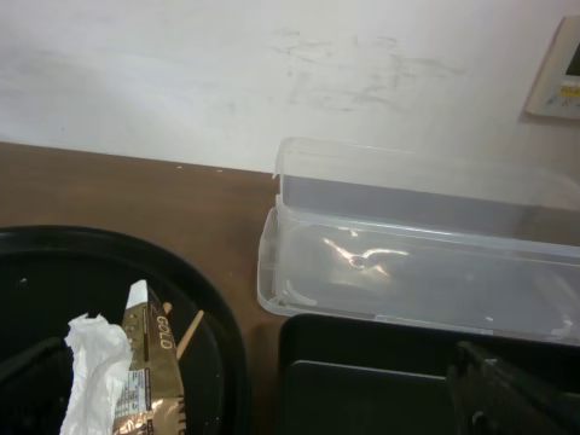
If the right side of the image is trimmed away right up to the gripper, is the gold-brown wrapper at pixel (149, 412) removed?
no
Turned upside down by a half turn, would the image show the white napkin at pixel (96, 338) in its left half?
no
